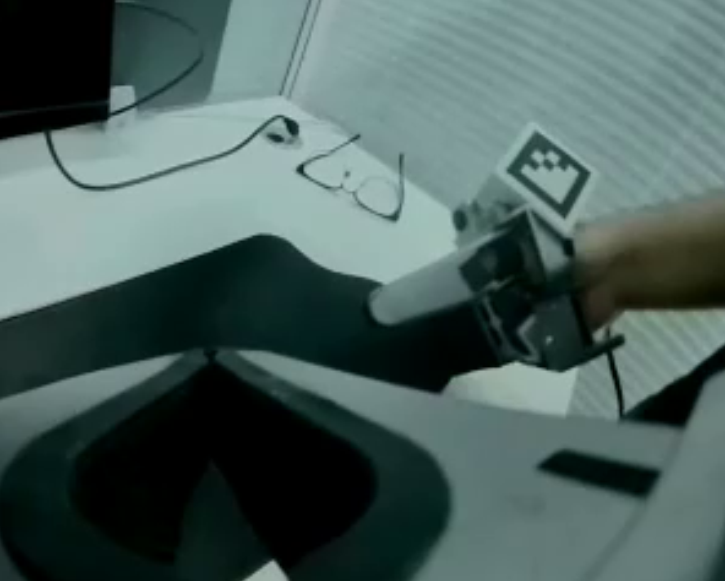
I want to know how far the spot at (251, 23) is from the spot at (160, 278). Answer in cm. 44.0 cm
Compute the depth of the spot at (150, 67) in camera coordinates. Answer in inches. 13.2 in
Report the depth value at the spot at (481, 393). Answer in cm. 36.7 cm
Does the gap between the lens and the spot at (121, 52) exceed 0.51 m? Nope
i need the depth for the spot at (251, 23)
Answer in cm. 45.3 cm
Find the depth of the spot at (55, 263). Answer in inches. 8.9 in
